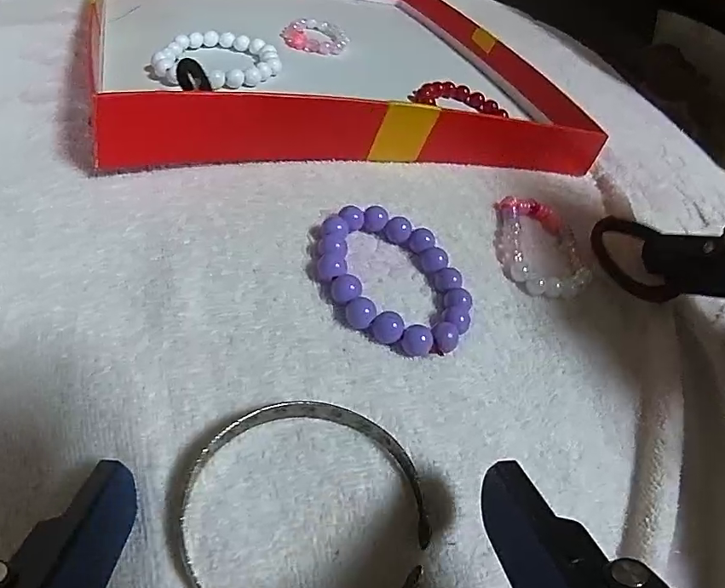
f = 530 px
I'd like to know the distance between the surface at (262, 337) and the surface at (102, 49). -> 20.6 centimetres
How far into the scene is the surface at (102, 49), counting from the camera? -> 23.8 centimetres
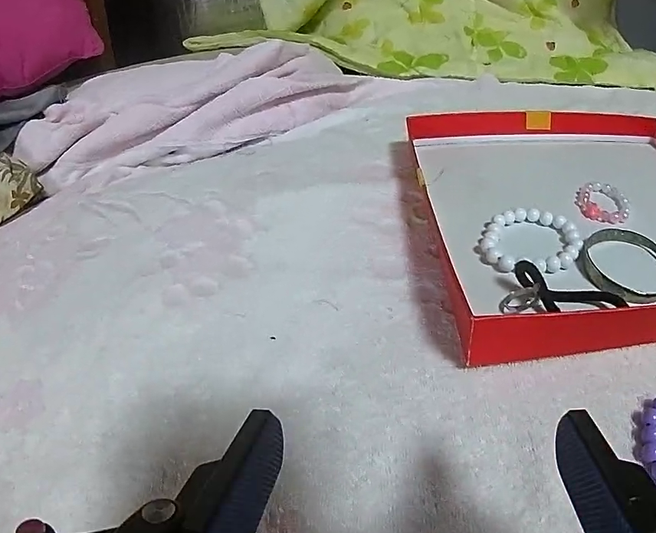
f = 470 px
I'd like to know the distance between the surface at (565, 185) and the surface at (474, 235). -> 10.5 centimetres
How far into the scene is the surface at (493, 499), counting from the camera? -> 16.0 centimetres
